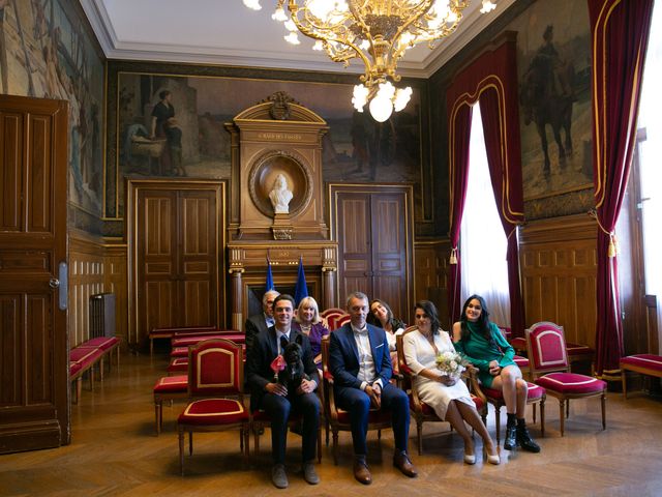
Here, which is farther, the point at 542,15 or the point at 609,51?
the point at 542,15

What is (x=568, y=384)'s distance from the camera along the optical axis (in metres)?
4.58

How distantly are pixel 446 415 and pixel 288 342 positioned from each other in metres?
1.37

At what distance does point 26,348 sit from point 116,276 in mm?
5815

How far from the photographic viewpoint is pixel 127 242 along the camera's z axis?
10.1 meters

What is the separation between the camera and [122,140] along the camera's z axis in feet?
33.5

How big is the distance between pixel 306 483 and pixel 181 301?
7.23 m

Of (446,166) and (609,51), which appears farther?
(446,166)

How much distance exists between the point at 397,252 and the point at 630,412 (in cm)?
647

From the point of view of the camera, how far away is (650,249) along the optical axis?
19.9 ft

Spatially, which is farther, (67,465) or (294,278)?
(294,278)

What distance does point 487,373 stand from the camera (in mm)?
4539

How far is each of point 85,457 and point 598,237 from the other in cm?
598

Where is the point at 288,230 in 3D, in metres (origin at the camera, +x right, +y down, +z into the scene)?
(-0.87, -0.37, 10.53)

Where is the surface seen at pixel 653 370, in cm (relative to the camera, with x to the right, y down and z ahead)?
(327, 123, 529)

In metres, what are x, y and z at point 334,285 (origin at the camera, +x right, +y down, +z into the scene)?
(0.07, 0.76, 10.78)

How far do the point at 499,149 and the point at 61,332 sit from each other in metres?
6.85

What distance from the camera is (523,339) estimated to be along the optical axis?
7379 millimetres

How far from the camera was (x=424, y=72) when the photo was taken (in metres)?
11.5

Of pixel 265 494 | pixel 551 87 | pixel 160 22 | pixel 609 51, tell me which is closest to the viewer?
pixel 265 494

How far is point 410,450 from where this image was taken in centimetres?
430

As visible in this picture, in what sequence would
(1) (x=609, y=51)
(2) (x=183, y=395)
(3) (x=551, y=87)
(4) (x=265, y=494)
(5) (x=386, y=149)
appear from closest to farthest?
1. (4) (x=265, y=494)
2. (2) (x=183, y=395)
3. (1) (x=609, y=51)
4. (3) (x=551, y=87)
5. (5) (x=386, y=149)

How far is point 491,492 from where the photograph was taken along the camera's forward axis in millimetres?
3482
